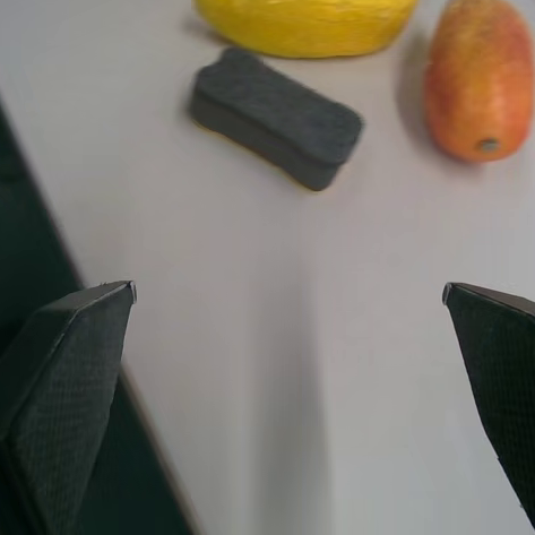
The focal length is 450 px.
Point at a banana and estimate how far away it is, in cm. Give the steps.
Pixel: (303, 22)
Endpoints: (208, 25), (404, 25)
Apparent size = 404 − 208 = 196 px
Actual size ≈ 10.9 cm
Distance = focal length × actual size ÷ apparent size = 450 × 10.9 ÷ 196 = 25.0 cm
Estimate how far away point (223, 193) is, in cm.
21.3
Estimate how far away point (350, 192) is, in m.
0.228
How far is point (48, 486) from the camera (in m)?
0.060
